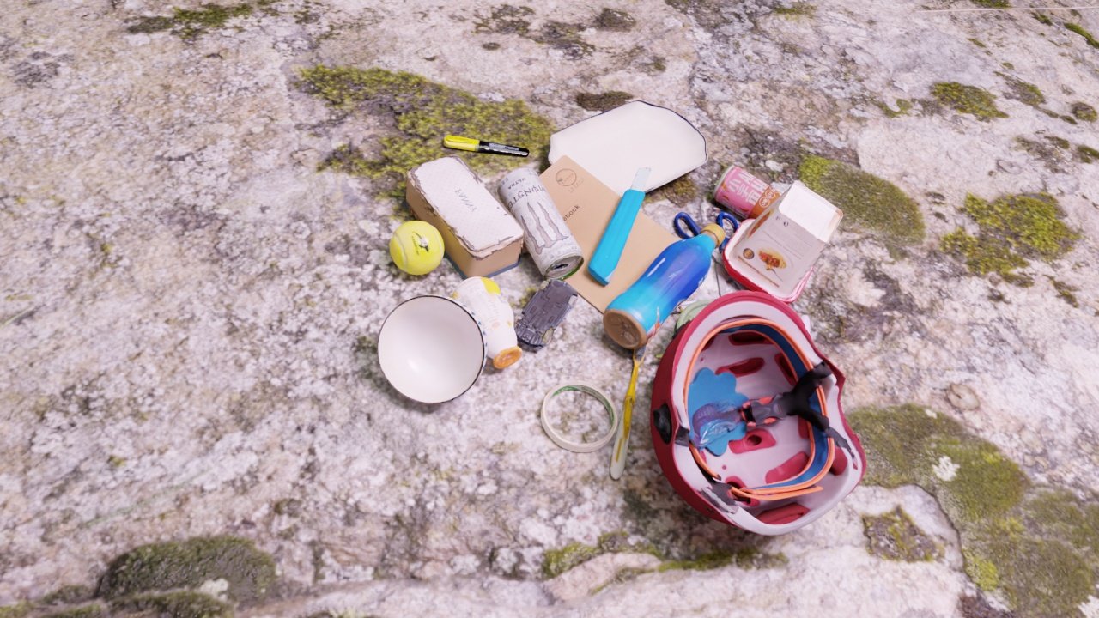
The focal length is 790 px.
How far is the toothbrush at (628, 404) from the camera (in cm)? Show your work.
Edge pixels: (638, 349), (614, 479)
True size parallel to the image plane ≈ 15.1 cm
Size in pixels = √((638 - 614)² + (479 - 349)²) = 132 px
Distance from the camera = focal length × true size / size in pixels = 790 × 15.1 / 132 = 90.4 cm
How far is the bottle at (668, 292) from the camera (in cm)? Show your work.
Edge pixels: (719, 225), (612, 340)
True size parallel to the image plane ≈ 19.3 cm
Size in pixels = √((719 - 612)² + (340 - 225)²) = 157 px
Distance from the camera = focal length × true size / size in pixels = 790 × 19.3 / 157 = 97.1 cm
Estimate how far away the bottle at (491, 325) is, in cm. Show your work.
Edge pixels: (466, 279), (515, 362)
True size parallel to the image plane ≈ 11.1 cm
Size in pixels = √((515 - 466)² + (362 - 279)²) = 96 px
Distance from the camera = focal length × true size / size in pixels = 790 × 11.1 / 96 = 91.3 cm
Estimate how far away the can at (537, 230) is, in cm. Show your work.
Edge pixels: (509, 172), (569, 276)
True size parallel to the image plane ≈ 15.2 cm
Size in pixels = √((569 - 509)² + (276 - 172)²) = 120 px
Distance from the camera = focal length × true size / size in pixels = 790 × 15.2 / 120 = 100.1 cm
